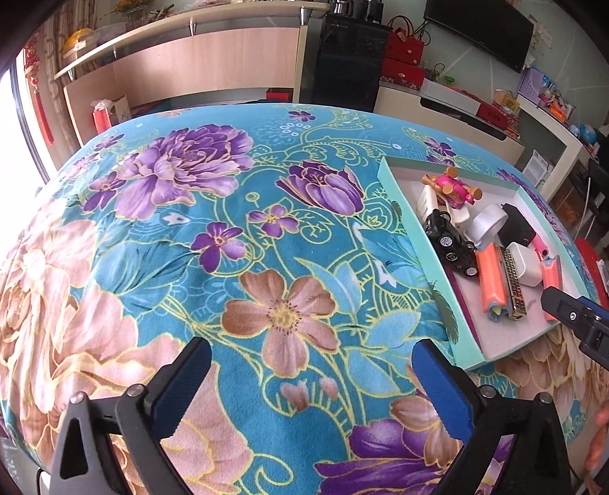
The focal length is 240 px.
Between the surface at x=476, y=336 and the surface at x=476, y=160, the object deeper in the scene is the surface at x=476, y=160.
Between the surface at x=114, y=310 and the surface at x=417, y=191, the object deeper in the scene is the surface at x=417, y=191.
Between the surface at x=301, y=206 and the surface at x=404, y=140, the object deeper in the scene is the surface at x=404, y=140.
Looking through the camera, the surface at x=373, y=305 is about 164 millimetres away.
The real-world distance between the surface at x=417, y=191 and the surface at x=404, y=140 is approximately 144 millimetres.
